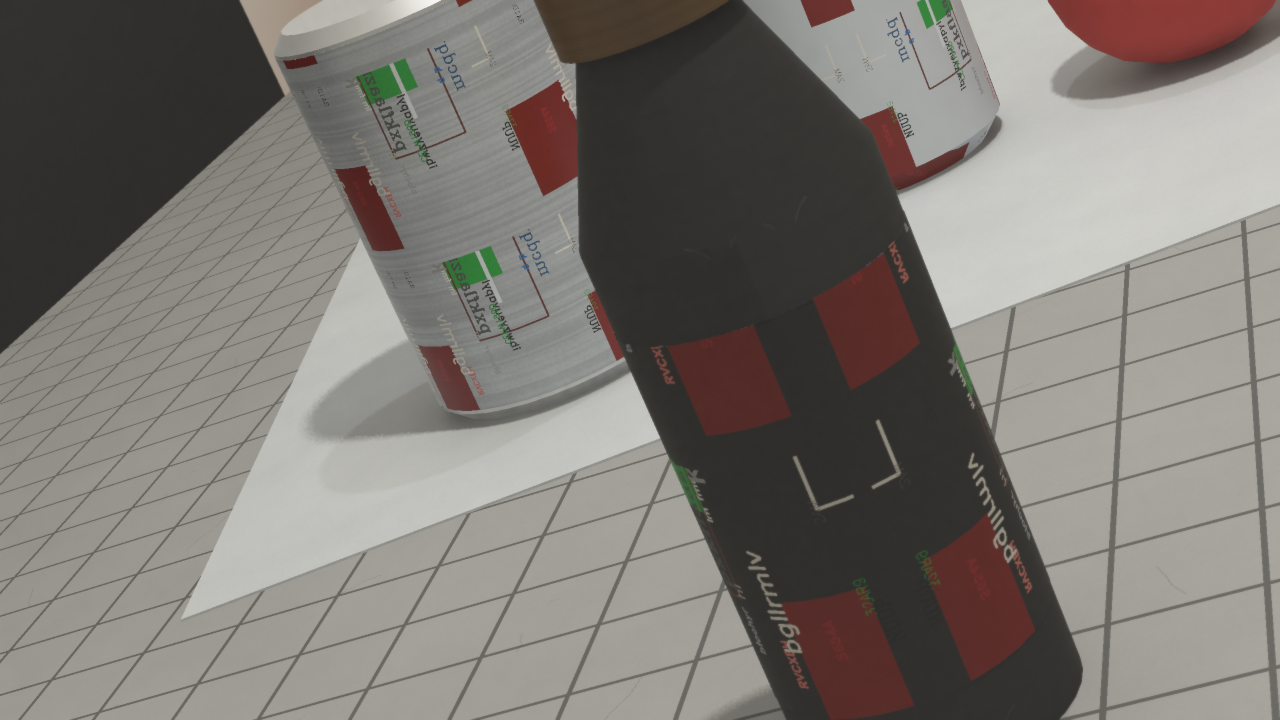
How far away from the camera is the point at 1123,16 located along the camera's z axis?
64.3 centimetres

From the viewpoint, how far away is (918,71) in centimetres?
65.1

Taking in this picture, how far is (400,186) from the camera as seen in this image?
0.596 metres

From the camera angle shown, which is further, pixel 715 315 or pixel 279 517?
pixel 279 517

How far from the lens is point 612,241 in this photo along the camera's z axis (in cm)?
35.3

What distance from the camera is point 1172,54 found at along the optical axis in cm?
65.3

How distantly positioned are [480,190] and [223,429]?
6.57 inches

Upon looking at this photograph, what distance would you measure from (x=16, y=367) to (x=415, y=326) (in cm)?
34.7

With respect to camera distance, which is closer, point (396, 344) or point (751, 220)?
point (751, 220)

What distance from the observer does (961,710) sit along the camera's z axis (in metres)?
0.369

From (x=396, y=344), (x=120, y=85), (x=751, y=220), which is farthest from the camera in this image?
(x=120, y=85)

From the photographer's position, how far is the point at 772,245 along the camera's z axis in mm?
345

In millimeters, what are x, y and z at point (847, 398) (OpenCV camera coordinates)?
(30, 6, 353)

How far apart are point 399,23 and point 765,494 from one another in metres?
0.254

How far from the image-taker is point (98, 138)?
1.342 meters

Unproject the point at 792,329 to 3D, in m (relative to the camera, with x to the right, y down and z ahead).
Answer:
(0.022, -0.004, 0.349)

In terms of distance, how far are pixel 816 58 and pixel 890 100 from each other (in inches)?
0.91

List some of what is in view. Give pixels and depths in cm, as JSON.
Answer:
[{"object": "can", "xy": [460, 189], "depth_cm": 59.3}]
